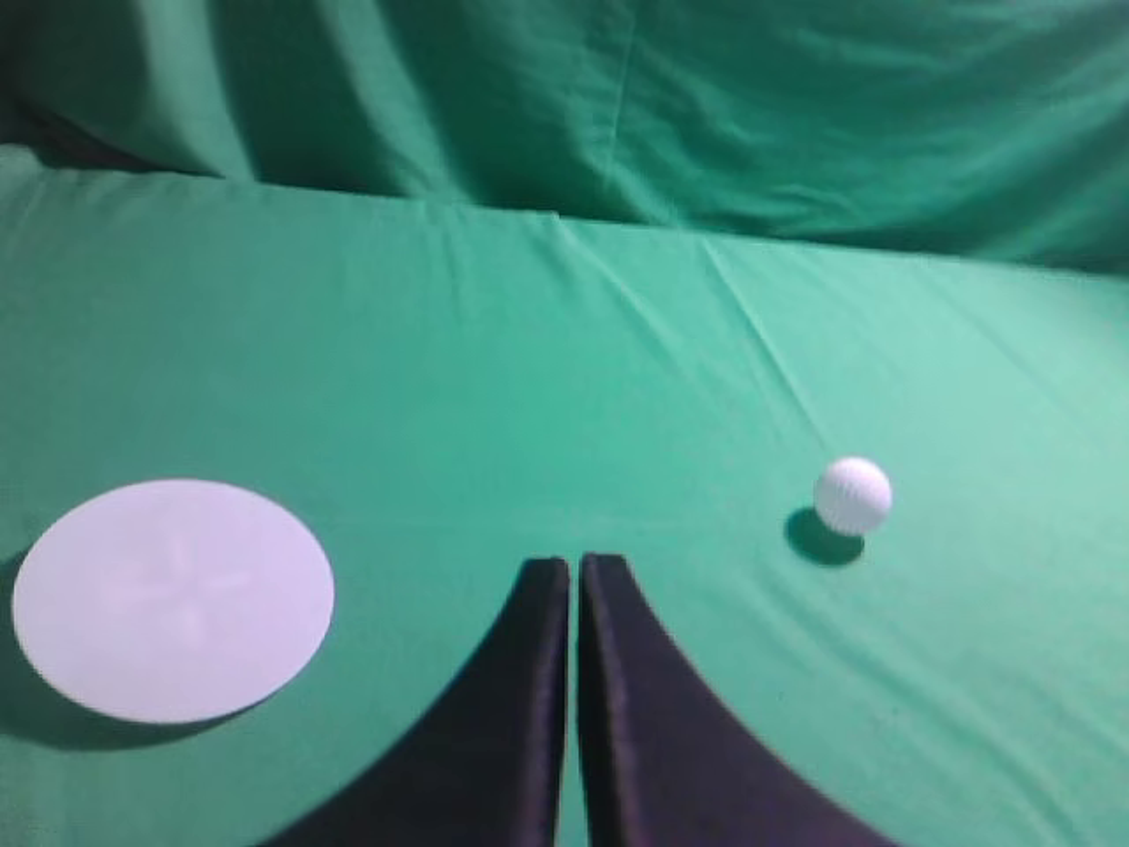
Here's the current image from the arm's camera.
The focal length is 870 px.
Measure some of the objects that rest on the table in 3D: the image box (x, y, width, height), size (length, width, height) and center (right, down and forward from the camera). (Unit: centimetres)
1. white round plate: [12, 480, 321, 243], [11.2, 10.9, 1.6], [-15.3, 6.8, 35.6] cm

